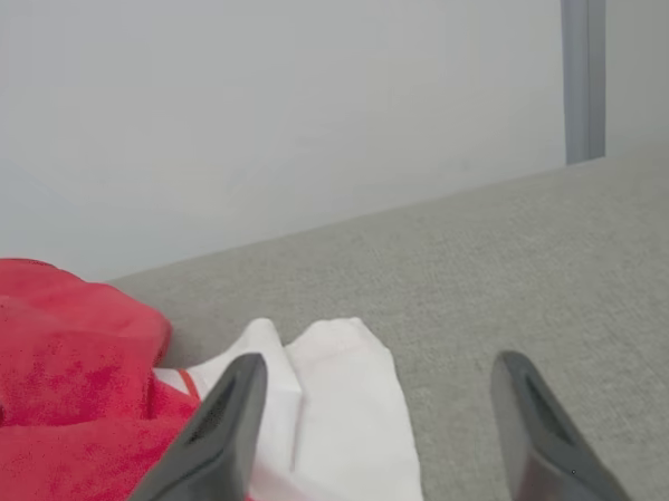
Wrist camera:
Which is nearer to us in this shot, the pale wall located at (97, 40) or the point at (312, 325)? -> The point at (312, 325).
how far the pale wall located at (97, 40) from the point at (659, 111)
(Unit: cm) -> approx 52.6 centimetres
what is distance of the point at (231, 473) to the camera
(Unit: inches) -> It's roughly 3.1 inches from the lens.
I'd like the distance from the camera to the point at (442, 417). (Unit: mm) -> Around 194 millimetres.
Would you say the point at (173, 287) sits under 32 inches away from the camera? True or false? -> true
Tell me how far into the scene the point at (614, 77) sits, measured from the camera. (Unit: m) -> Estimated at 0.527 metres.
